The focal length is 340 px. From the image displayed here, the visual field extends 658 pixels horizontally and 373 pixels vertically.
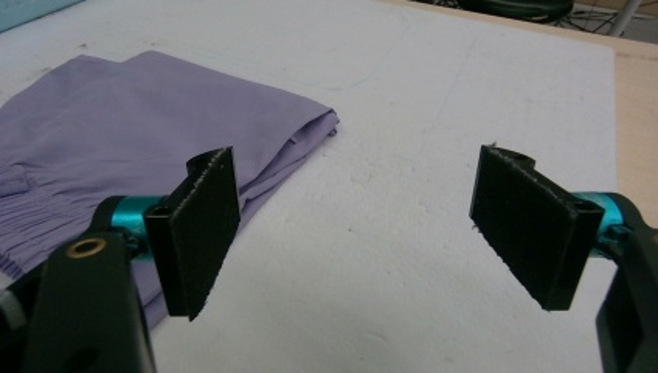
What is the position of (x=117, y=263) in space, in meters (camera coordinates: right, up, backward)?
(-0.039, -0.014, -0.062)

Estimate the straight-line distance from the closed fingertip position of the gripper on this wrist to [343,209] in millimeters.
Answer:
94

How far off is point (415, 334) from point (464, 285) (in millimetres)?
38

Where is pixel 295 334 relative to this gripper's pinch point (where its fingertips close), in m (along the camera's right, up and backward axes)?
(-0.024, -0.063, -0.045)

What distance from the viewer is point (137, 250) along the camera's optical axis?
7.7 cm

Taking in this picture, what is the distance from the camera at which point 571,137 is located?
24.6 centimetres

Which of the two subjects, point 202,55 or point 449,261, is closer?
point 449,261

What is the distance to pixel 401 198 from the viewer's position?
21.0cm

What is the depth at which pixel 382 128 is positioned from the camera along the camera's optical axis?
0.838ft

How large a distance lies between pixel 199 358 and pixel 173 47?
31.5 centimetres

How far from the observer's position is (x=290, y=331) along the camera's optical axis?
158 millimetres

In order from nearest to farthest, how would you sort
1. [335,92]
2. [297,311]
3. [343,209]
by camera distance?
[297,311], [343,209], [335,92]

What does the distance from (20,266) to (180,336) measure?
0.095m

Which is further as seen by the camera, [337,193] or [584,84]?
[584,84]

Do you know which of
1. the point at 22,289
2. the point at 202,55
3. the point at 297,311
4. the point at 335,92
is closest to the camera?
the point at 22,289

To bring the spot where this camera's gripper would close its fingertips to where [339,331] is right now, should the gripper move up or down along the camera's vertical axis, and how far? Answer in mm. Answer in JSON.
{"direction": "down", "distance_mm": 62}

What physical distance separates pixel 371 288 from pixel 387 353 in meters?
0.031

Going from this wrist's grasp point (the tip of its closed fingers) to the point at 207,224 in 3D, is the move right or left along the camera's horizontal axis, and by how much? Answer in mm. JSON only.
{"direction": "left", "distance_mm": 40}

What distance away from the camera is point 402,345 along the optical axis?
0.153 meters

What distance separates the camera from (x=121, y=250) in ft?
0.213

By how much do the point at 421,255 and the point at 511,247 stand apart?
92 mm

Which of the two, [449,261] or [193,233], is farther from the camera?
[449,261]

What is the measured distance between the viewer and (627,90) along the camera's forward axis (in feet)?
0.947

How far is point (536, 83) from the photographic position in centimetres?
29.3

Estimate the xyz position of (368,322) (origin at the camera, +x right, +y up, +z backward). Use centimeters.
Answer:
(1.9, -6.5, -16.1)

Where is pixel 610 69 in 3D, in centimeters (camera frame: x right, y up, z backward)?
(25.8, 10.7, -30.7)

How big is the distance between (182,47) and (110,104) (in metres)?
0.124
